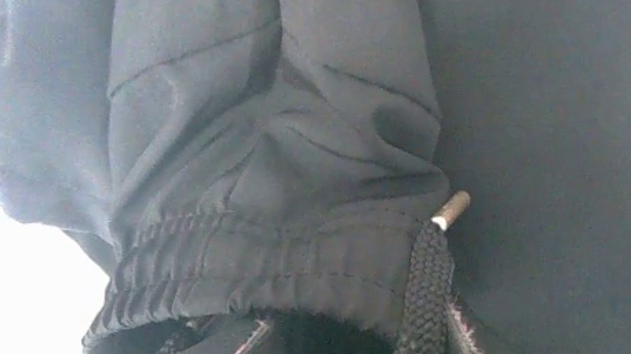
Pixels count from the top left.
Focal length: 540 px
**Question:** How much distance separates the camera from the woven drawstring near <420, 306> in mm? A rough figure will do. Spell it out.
**Answer:** one hundred fifteen millimetres

**Question:** How much distance separates the camera from the gathered waistband near <265, 258> in mm? A rough figure will do. Spell it out.
**Answer:** one hundred sixteen millimetres

**Question:** The woven drawstring near <420, 306>, left or right of the fingertips, and how much in mm? A rough figure will do. Spell it out.
**Answer:** right by thirteen millimetres

